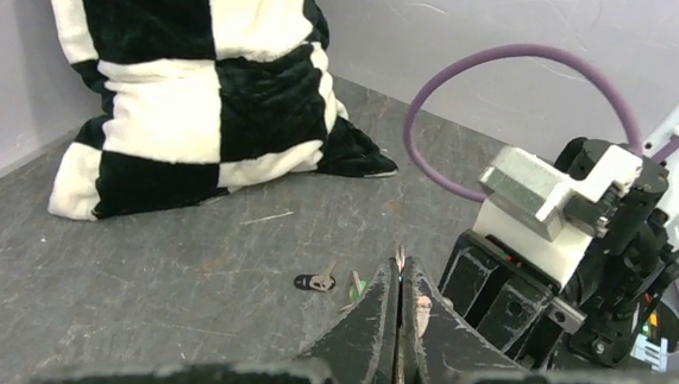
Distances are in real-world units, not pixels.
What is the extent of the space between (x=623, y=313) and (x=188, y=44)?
60.9 cm

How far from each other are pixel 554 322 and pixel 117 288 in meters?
0.484

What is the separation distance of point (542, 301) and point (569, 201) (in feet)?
0.176

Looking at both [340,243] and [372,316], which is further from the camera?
[340,243]

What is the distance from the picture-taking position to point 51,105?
0.768 metres

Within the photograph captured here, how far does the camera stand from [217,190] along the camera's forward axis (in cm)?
68.4

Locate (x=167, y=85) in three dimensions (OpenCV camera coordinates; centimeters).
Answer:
(-19.4, -12.2, 62.2)

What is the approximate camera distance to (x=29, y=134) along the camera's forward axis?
75.3 centimetres

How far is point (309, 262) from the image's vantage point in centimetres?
63.7

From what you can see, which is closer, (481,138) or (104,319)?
(104,319)

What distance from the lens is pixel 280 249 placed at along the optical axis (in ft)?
2.129

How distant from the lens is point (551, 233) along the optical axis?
0.236 m

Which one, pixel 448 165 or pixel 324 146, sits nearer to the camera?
pixel 324 146

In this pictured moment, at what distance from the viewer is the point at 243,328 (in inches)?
22.23

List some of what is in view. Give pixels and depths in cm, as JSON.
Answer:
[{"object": "bench", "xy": [109, 308], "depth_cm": 57.3}, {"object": "grey desk", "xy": [133, 272], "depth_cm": 60.8}]

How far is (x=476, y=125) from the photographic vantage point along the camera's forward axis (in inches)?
36.05

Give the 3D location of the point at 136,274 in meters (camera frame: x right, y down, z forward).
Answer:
(-0.225, 0.093, 0.609)

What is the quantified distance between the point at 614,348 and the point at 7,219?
0.725m
